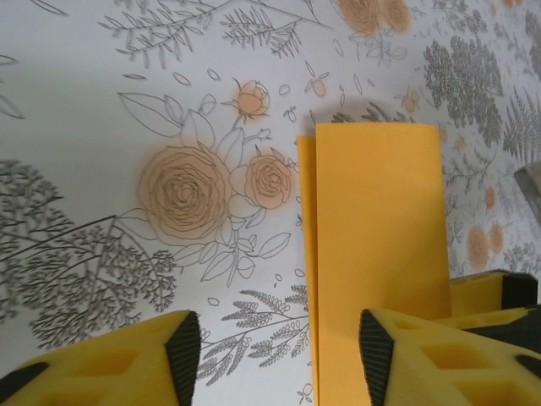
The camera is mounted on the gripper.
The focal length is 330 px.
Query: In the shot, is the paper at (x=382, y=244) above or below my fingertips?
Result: The paper at (x=382, y=244) appears above the fingertips in the shot.
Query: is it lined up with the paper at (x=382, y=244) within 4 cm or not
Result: nope
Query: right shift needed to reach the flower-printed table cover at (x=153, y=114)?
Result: nope
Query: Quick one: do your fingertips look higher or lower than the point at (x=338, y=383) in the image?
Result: The fingertips are higher in the image.
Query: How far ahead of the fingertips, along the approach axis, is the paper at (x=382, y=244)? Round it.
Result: Projected onto the approach axis, the distance from the fingertips to the paper at (x=382, y=244) comes to 3 in.
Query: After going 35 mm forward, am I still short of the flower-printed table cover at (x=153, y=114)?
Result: yep
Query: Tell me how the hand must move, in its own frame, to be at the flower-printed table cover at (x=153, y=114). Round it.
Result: In the gripper's own frame, the offset from the fingertips to the flower-printed table cover at (x=153, y=114) is 2 in to the left, 2 in up and 2 in forward.
